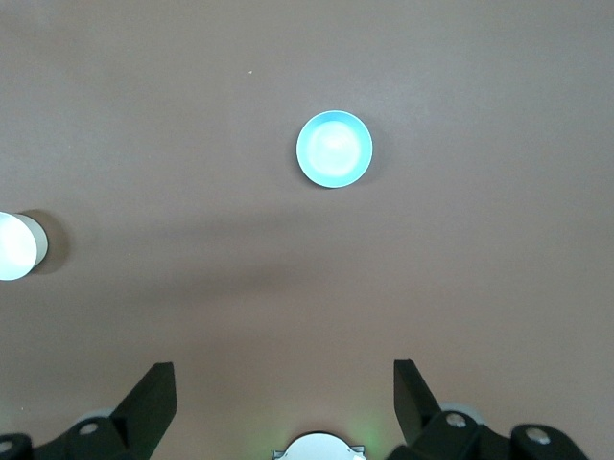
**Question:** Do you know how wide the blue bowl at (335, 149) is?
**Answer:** That'd be about 12.4 cm.

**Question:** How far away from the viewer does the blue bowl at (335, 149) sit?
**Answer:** 62.0 cm from the camera.

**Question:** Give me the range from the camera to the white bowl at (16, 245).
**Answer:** Roughly 61.5 cm.

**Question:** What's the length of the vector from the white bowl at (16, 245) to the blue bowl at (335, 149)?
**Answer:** They're about 55.7 cm apart.

